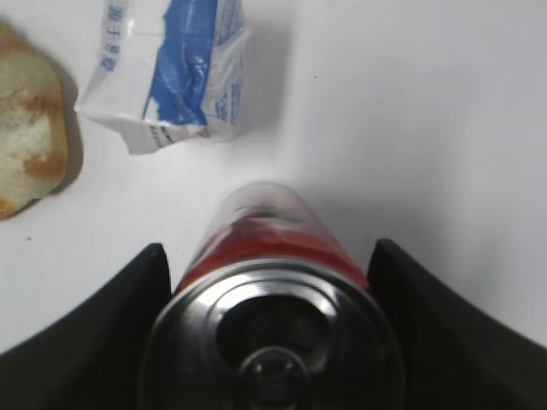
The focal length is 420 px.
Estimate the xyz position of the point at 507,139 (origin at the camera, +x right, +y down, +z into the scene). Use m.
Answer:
(0.123, -0.026, 0.224)

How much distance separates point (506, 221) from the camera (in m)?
0.228

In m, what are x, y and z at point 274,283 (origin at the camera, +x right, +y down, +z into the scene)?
(0.000, 0.019, 0.086)

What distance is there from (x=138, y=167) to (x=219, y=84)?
10.2cm

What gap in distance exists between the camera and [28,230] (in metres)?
0.222

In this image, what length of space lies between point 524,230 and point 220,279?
20.5 centimetres

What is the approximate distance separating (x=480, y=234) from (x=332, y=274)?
0.173 m

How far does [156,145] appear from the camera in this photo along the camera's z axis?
13.0 centimetres

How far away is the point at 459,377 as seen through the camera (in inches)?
2.76

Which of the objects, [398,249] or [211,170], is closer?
[398,249]

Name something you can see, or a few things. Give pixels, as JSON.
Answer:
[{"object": "cola", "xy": [266, 225]}]

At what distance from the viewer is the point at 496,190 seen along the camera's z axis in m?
0.227

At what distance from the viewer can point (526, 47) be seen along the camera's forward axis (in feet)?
0.719

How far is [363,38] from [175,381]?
186mm

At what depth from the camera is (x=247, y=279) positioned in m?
0.086

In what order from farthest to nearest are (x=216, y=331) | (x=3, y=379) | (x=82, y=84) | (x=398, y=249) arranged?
(x=82, y=84)
(x=398, y=249)
(x=216, y=331)
(x=3, y=379)

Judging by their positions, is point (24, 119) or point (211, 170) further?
point (211, 170)

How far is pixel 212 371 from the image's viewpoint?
0.087 metres
